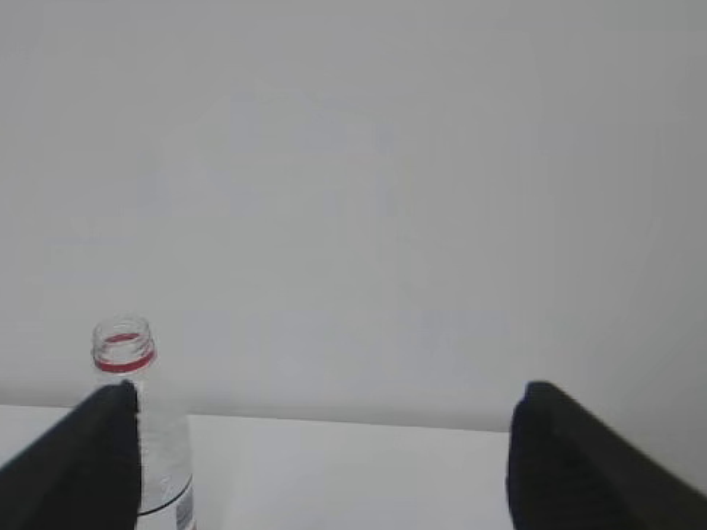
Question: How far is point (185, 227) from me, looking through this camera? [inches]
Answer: 23.5 inches

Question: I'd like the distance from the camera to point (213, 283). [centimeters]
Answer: 62.1 centimeters

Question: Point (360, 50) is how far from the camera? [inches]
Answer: 20.6 inches

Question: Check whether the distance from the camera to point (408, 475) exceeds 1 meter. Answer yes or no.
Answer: No

